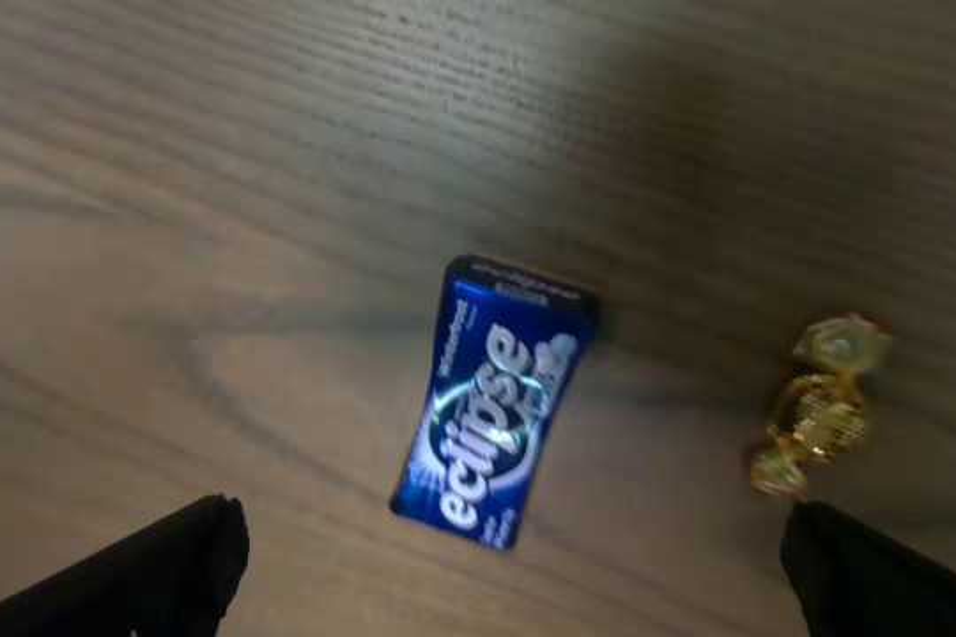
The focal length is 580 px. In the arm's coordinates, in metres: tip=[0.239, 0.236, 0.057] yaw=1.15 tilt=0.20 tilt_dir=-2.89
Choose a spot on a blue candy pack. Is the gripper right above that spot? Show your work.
Blue candy pack: at (494, 422)
Going straight down, the gripper lands at: (549, 384)
Gap right in the image ≈ -0.013 m
Gap up in the image ≈ -0.012 m
Image right, in the arm's axes = (cos(yaw), sin(yaw)) = (cos(1.15), sin(1.15)) = (0.408, 0.913)
Image up, in the arm's axes = (-sin(yaw), cos(yaw)) = (-0.913, 0.408)
Move = gap right × image right + gap up × image up = -0.013 × (0.408, 0.913) + (-0.012) × (-0.913, 0.408) = (0.006, -0.017) m
New position = tip + move = (0.239, 0.236) + (0.006, -0.017) = (0.245, 0.219) m
Length of the move = √(0.006² + (-0.017)²) = 0.018 m
Lined up (within 0.02 m)? 0.018 < 0.02, so yes
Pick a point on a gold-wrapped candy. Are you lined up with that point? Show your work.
Gold-wrapped candy: at (815, 407)
Going straight down, the gripper lands at: (549, 384)
Gap right in the image ≈ 0.067 m
Gap up in the image ≈ -0.006 m
Image right, in the arm's axes = (cos(yaw), sin(yaw)) = (cos(1.15), sin(1.15)) = (0.408, 0.913)
Image up, in the arm's axes = (-sin(yaw), cos(yaw)) = (-0.913, 0.408)
Move = gap right × image right + gap up × image up = 0.067 × (0.408, 0.913) + (-0.006) × (-0.913, 0.408) = (0.033, 0.059) m
New position = tip + move = (0.239, 0.236) + (0.033, 0.059) = (0.272, 0.295) m
Length of the move = √(0.033² + 0.059²) = 0.068 m
Lined up (within 0.02 m)? 0.068 ≥ 0.02, so no
